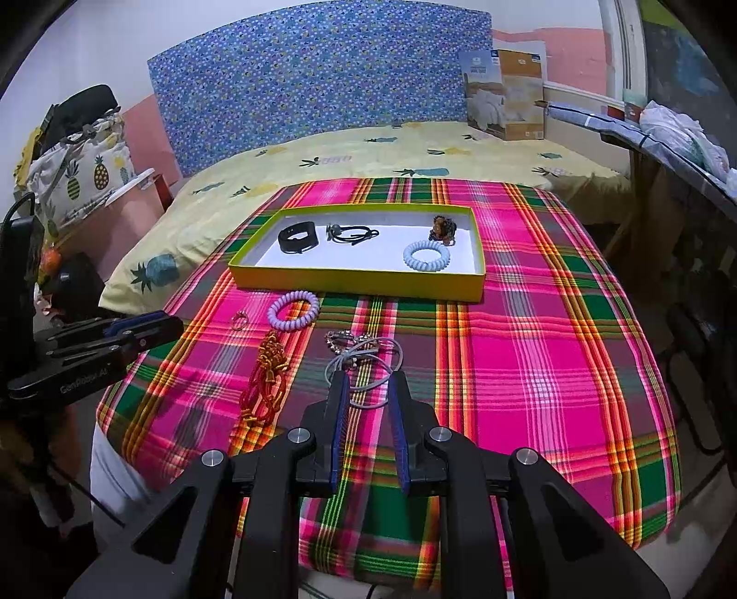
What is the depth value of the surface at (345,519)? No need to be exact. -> About 0.14 m from the camera.
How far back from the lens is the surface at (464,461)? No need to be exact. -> Estimated at 0.07 m.
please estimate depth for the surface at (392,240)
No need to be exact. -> The camera is 0.35 m from the surface at (392,240).
